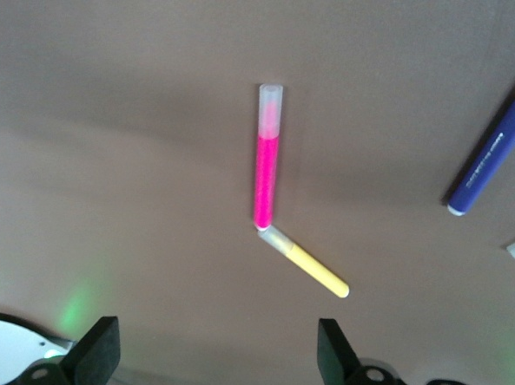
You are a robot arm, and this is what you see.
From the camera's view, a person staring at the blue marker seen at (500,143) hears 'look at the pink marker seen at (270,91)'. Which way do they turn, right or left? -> left
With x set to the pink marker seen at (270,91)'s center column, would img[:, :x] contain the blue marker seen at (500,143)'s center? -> no
